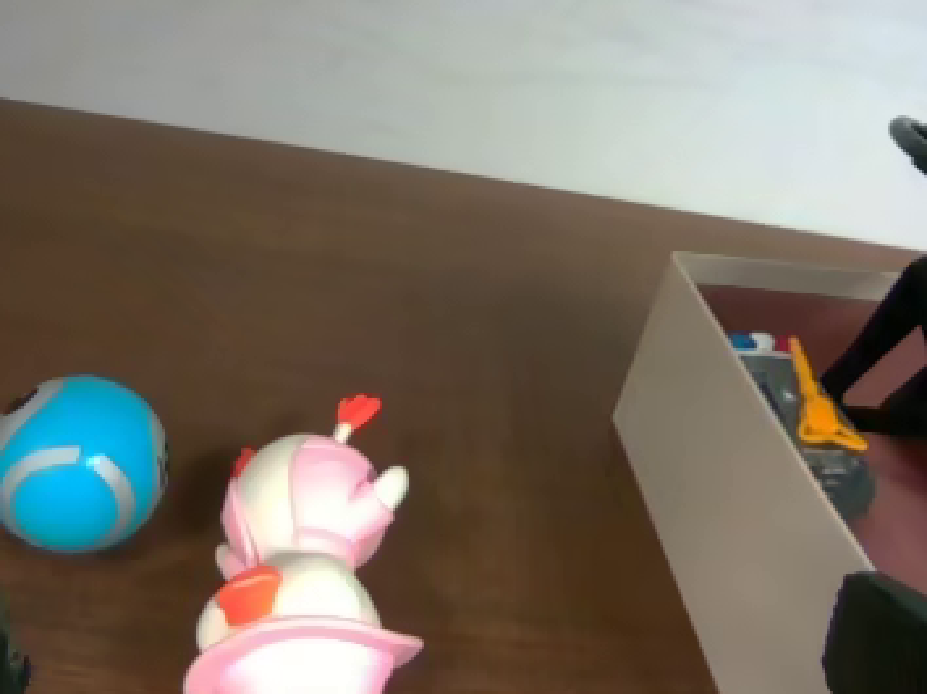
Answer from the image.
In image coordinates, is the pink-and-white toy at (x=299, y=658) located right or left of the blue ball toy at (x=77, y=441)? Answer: right
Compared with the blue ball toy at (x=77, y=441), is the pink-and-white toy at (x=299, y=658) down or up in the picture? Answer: down
